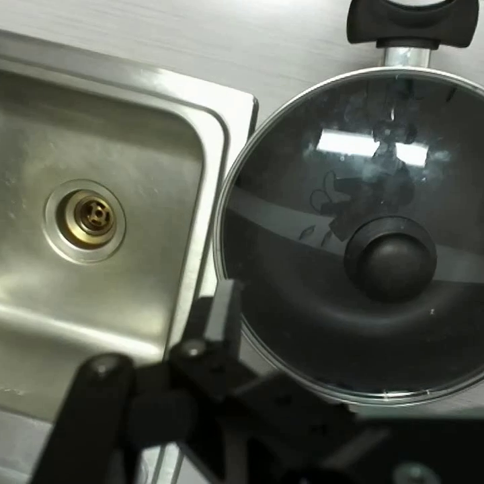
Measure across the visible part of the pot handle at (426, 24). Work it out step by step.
True span ≈ 8.1 cm
Edge pixels: (347, 24), (476, 24)
Apparent span = 476 - 347 = 129 px
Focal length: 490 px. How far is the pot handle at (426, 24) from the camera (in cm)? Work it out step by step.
Distance from the camera = focal length × true span / apparent span = 490 × 8.1 / 129 = 30.8 cm
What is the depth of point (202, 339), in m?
0.122
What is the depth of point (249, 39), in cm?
42.8
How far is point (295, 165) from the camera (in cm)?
35.9
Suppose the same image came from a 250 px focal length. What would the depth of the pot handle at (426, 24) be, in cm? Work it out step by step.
Distance from the camera = focal length × true span / apparent span = 250 × 8.1 / 129 = 15.7 cm
